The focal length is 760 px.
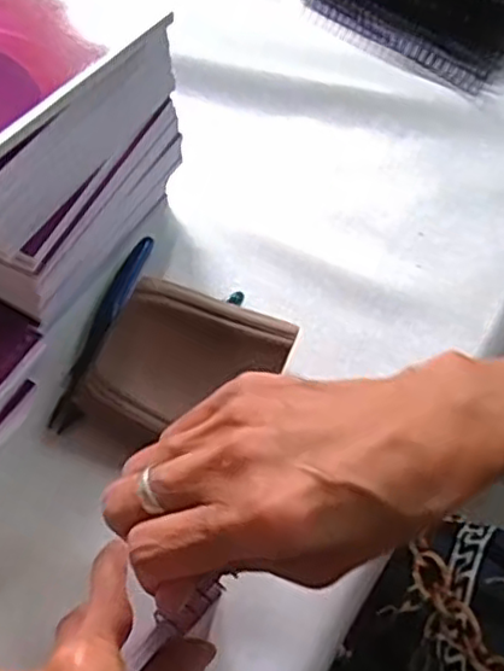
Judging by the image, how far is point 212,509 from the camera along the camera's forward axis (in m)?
0.229

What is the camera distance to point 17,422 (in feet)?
1.259

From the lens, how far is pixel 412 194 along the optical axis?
0.462m

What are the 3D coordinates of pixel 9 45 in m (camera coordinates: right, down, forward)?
(-0.104, -0.124, 0.319)

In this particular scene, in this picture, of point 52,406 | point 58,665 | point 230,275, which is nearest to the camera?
point 58,665

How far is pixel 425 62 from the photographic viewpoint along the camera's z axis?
1.722ft

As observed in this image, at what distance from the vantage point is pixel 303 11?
1.803 feet

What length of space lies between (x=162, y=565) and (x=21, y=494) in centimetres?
15.2

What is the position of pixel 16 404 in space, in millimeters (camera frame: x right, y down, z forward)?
(-122, 36, 388)

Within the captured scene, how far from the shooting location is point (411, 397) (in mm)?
260

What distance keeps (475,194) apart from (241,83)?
17.1 centimetres

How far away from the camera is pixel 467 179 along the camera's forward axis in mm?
470

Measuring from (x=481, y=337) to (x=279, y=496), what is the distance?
0.227 m

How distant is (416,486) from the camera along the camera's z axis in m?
0.243

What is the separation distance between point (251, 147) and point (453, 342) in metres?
0.178

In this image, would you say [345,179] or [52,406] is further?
[345,179]

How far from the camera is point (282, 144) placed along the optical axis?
486mm

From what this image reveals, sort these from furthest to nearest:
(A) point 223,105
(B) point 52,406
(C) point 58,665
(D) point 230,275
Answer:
(A) point 223,105
(D) point 230,275
(B) point 52,406
(C) point 58,665

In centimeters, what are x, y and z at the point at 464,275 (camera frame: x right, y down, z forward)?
(11.8, -3.4, 43.0)

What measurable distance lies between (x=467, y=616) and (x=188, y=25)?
0.440 meters

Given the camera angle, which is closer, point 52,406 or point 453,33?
point 52,406

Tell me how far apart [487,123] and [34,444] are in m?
0.342

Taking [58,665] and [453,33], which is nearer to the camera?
[58,665]
